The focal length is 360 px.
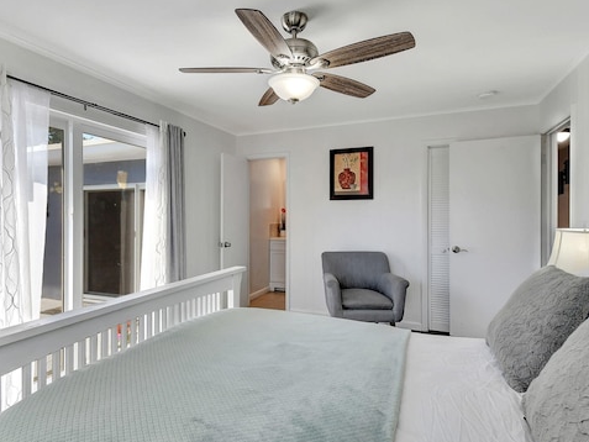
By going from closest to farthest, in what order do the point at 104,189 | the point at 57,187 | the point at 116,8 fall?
the point at 116,8
the point at 57,187
the point at 104,189

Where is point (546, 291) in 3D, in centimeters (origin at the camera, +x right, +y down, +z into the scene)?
(90, 25, 136)

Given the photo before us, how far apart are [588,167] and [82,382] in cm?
305

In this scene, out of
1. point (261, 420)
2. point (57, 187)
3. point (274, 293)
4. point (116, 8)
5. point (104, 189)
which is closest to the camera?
point (261, 420)

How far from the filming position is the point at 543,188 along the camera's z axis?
11.4ft

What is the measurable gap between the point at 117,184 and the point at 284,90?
6.29 feet

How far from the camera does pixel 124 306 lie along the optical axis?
1576mm

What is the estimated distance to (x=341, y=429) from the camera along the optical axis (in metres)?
0.94

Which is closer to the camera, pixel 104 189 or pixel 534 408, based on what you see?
pixel 534 408

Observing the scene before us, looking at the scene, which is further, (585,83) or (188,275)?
(188,275)

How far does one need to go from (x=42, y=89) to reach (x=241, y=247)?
272 centimetres

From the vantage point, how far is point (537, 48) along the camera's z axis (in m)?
2.37

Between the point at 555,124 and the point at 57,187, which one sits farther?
the point at 555,124

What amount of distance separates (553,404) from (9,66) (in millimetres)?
2889

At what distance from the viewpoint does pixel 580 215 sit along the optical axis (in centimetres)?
257

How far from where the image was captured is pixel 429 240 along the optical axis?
12.7 ft

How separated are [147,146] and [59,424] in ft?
8.44

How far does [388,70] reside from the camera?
265 cm

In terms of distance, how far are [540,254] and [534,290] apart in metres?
2.40

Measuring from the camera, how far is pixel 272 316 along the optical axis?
1923mm

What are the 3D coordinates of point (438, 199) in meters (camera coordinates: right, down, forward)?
(1.50, -0.23, 3.84)

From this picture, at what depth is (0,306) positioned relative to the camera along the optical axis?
1.91 metres

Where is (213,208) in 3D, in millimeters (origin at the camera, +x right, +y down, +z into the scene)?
(-943, -152, 4039)
